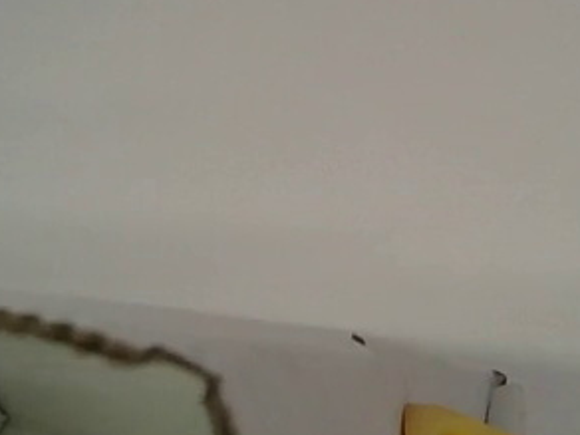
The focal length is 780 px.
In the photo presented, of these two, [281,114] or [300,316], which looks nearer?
[300,316]

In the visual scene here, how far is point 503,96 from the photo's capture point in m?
0.302

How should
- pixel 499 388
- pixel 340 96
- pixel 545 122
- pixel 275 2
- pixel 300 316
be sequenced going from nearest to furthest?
1. pixel 499 388
2. pixel 300 316
3. pixel 545 122
4. pixel 340 96
5. pixel 275 2

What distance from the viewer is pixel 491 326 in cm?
22.2

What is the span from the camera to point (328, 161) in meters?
0.298

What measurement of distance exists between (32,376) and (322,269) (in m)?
0.090

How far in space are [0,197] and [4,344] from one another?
133 mm

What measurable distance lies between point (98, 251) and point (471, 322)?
14.1 cm

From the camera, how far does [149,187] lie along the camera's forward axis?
315mm

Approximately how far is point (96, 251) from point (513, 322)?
6.06 inches

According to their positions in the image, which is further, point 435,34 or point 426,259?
point 435,34

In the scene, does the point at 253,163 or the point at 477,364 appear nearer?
the point at 477,364

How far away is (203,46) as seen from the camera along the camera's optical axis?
0.395 m

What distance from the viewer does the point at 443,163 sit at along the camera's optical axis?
28.1 centimetres

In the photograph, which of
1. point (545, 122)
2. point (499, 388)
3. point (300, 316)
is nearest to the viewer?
point (499, 388)

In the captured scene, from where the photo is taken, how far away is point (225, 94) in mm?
356

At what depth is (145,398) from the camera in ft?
0.696

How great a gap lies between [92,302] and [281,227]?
0.221 feet

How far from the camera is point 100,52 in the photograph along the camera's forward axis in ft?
1.373

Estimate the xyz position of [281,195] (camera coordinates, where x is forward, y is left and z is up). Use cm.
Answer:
(29.1, 0.3, 0.8)

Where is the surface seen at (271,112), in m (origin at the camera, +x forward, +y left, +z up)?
(0.335, 0.008, 0.046)

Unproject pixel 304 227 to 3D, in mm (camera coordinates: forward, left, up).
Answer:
(275, -6, -3)

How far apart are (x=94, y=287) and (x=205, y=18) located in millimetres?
191
